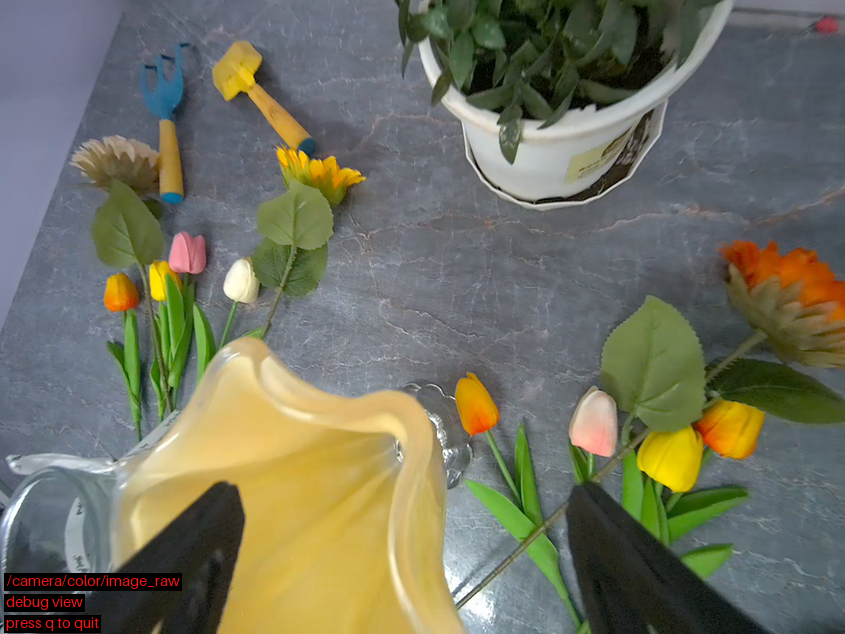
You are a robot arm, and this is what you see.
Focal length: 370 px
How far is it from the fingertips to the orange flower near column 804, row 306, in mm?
275
